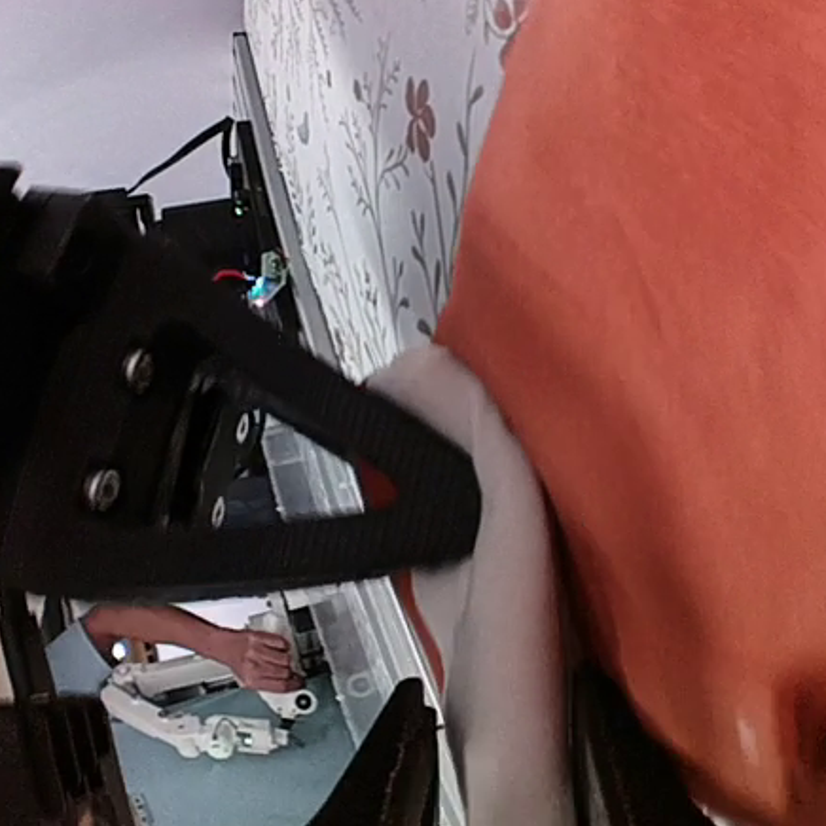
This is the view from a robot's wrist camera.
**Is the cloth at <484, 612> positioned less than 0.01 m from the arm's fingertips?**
no

